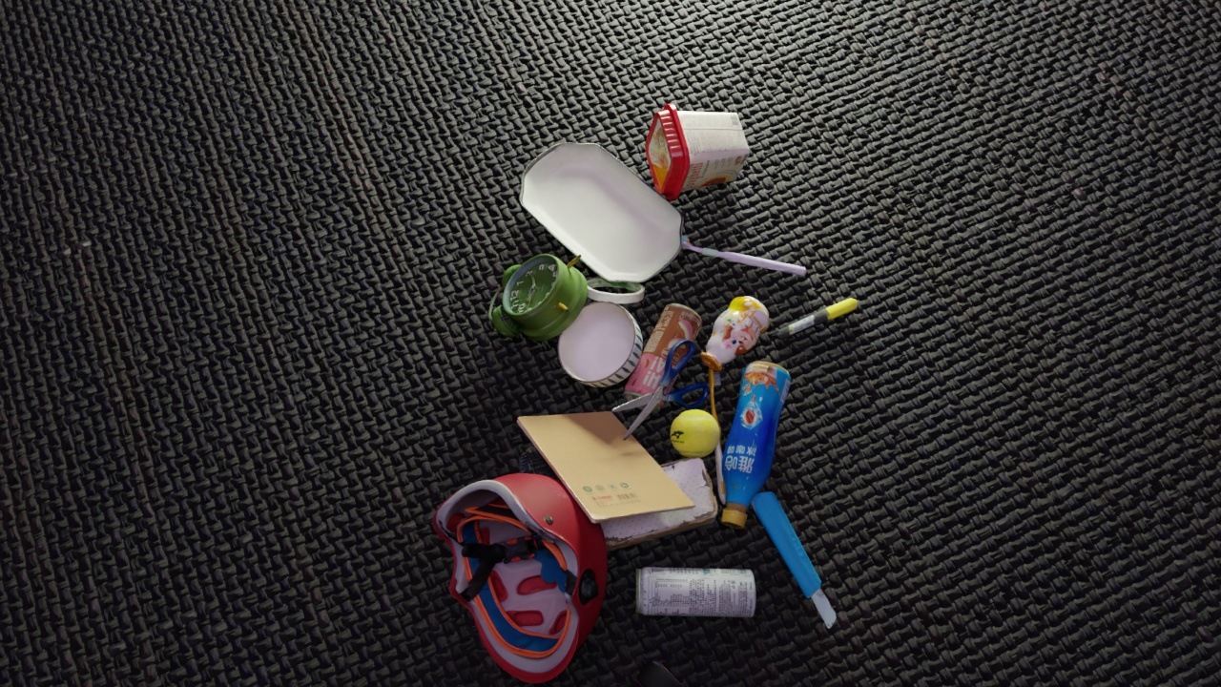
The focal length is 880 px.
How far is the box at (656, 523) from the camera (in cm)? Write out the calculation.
Opposite edges: (600, 523), (714, 491)
Actual size: about 15.2 cm
Size in pixels = sqrt((714 - 600)^2 + (523 - 491)^2) = 118 px
Depth = focal length * actual size / size in pixels = 880 * 15.2 / 118 = 113.4 cm
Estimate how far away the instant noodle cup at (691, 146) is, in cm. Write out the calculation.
Opposite edges: (645, 152), (749, 152)
Actual size: about 15.4 cm
Size in pixels = 749 - 645 = 104 px
Depth = focal length * actual size / size in pixels = 880 * 15.4 / 104 = 130.3 cm
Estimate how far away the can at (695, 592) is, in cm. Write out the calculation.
Opposite edges: (635, 591), (756, 594)
Actual size: about 14.9 cm
Size in pixels = sqrt((756 - 635)^2 + (594 - 591)^2) = 121 px
Depth = focal length * actual size / size in pixels = 880 * 14.9 / 121 = 108.4 cm
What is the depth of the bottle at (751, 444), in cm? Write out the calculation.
Opposite edges: (769, 362), (731, 527)
Actual size: about 22.1 cm
Size in pixels = sqrt((769 - 731)^2 + (527 - 362)^2) = 169 px
Depth = focal length * actual size / size in pixels = 880 * 22.1 / 169 = 115.1 cm
